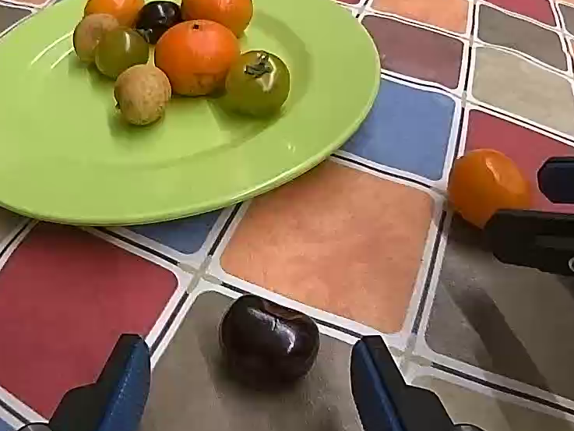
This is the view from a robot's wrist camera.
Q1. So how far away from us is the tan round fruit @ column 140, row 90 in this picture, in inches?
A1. Roughly 7.7 inches

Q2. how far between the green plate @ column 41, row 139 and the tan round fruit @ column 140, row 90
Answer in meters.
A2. Roughly 0.054 meters

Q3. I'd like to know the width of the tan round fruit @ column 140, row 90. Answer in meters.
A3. Roughly 0.025 meters

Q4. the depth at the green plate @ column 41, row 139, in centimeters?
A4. Roughly 20.5 centimeters

